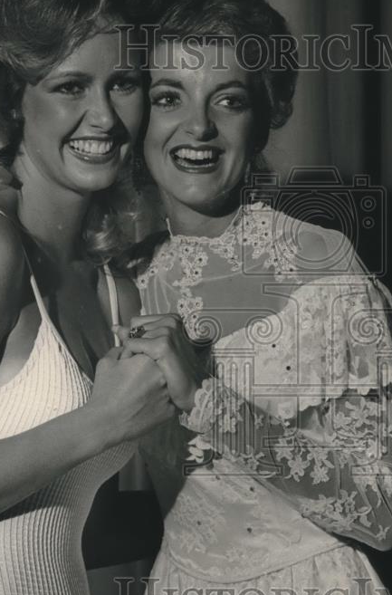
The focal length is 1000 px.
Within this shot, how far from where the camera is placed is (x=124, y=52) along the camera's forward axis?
1.52 metres

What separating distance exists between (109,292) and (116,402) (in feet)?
0.66

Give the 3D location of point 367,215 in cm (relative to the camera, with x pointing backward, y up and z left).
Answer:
(-164, 13, -28)

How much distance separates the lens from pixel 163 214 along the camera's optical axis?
1602mm

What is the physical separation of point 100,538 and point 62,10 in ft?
2.63

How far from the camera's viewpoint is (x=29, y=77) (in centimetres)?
150

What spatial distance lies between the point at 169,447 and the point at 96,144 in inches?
19.0

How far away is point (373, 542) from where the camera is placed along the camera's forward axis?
1590 mm

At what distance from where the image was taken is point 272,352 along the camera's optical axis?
1.57 meters

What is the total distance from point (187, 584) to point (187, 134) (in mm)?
706

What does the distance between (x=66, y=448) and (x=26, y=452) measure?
58 mm

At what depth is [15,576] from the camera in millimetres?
1367

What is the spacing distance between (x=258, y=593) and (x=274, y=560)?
6 cm

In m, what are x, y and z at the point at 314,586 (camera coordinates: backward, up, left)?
(-1.58, -0.46, -0.19)

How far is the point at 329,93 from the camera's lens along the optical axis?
1634 millimetres

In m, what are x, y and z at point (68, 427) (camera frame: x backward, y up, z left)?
(-1.42, -0.19, 0.18)

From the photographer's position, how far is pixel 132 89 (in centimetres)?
153

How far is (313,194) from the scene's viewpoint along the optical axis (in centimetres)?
162
